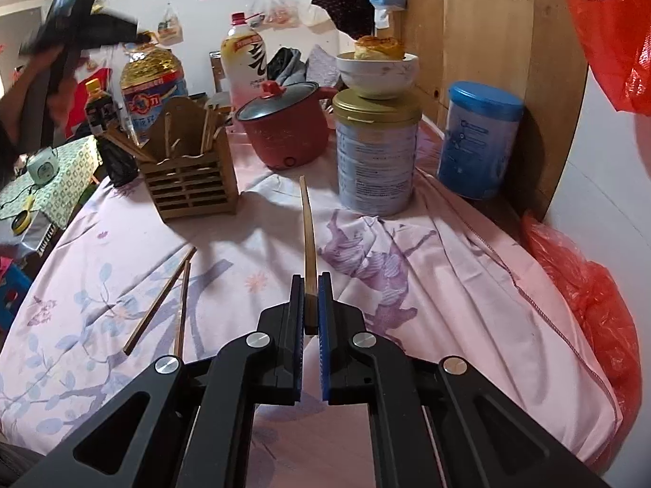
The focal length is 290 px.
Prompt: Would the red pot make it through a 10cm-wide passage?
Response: No.

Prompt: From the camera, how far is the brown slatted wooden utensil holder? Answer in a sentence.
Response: The brown slatted wooden utensil holder appears at a camera distance of 43.4cm.

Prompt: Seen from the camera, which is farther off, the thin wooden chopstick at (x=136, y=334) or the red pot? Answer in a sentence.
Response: Measured from the camera, the farther of the thin wooden chopstick at (x=136, y=334) and the red pot is the red pot.

